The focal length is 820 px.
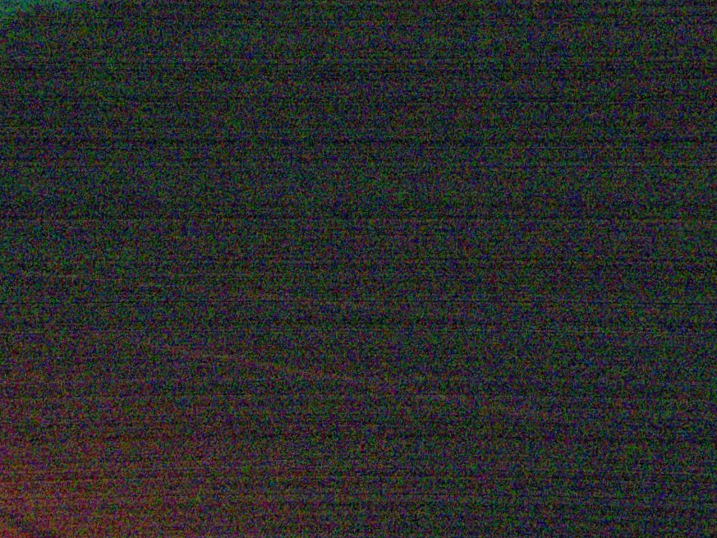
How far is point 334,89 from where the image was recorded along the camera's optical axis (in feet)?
142

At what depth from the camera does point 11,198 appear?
6528cm

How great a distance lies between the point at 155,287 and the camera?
14966 mm

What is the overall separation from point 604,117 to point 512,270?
28827mm

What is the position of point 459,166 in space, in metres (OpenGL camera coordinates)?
(4.80, 4.75, -38.87)

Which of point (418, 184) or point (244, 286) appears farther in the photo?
point (418, 184)

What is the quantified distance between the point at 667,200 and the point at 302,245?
23104 mm

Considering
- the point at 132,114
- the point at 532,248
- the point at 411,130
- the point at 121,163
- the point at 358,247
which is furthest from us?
the point at 121,163

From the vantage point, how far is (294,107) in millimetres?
39461

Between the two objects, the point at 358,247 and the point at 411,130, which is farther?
the point at 411,130

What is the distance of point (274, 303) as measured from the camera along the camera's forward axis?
12.4m

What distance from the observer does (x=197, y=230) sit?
15947mm

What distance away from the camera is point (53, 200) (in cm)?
6209

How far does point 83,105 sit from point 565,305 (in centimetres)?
5428

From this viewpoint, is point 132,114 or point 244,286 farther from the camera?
point 132,114

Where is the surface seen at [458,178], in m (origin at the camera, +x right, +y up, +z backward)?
(4.80, 4.21, -39.18)

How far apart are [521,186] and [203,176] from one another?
22.9 meters

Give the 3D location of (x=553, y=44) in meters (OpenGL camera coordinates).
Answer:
(9.47, 10.59, -39.31)

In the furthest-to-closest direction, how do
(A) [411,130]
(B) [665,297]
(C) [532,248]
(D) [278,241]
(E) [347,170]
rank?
(E) [347,170] > (A) [411,130] > (D) [278,241] > (C) [532,248] > (B) [665,297]

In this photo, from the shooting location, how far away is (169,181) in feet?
175

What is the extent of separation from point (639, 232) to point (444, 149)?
26.0 metres

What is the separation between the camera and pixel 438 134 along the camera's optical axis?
38709 mm

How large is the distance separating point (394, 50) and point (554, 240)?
31.7 metres
